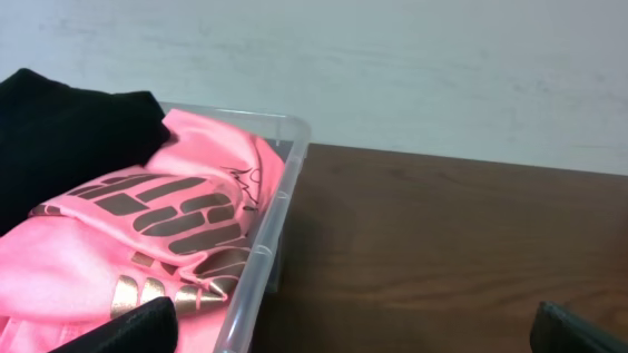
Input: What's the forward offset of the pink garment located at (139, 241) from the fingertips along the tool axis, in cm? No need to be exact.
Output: Estimated 6 cm.
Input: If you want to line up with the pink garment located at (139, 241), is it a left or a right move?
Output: Left.
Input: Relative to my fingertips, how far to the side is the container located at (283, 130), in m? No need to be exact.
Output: It comes to 0.07 m to the left.
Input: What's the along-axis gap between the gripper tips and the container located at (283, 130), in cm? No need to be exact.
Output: Something like 25 cm.
